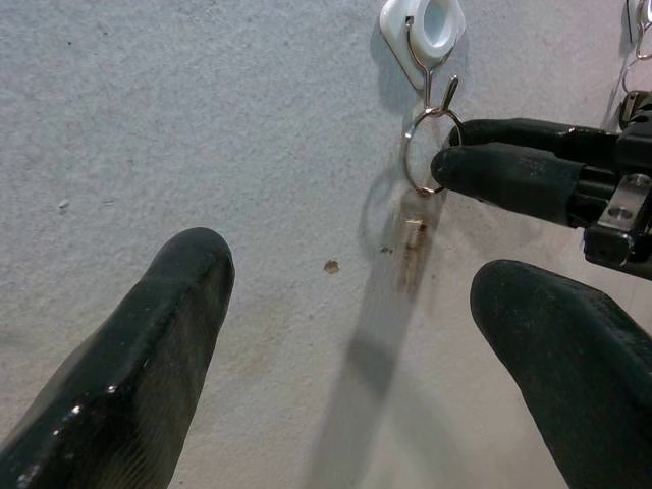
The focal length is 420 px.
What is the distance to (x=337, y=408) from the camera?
0.731 ft

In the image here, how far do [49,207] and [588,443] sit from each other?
140 millimetres

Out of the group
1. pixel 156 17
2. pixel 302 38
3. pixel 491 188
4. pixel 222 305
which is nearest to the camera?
pixel 222 305

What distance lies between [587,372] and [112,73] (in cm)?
13.6

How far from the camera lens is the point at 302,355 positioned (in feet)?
0.64

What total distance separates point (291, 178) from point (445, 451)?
25.0cm

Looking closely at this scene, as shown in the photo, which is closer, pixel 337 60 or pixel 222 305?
pixel 222 305

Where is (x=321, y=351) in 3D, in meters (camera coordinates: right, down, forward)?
(-0.003, 0.054, 0.202)

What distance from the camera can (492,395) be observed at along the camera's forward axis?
0.32 meters

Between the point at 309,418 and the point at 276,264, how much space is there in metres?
0.09

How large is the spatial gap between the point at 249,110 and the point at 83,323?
3.54 inches

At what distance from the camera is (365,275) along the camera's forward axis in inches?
7.93

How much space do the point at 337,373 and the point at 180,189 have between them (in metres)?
0.13

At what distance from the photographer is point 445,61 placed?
18.4 centimetres

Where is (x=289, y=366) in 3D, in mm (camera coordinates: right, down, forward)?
(-18, 58, 193)

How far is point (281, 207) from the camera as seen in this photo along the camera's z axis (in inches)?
6.49

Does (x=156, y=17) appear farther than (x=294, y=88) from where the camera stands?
No

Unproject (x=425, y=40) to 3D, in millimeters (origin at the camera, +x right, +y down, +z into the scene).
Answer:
(43, -89, 181)

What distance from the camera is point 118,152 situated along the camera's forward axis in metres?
0.13

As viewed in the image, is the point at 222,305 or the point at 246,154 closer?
the point at 222,305

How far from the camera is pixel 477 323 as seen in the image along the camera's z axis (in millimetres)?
105

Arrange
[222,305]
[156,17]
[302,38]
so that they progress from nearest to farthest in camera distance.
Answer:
[222,305], [156,17], [302,38]

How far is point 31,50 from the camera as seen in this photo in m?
0.11
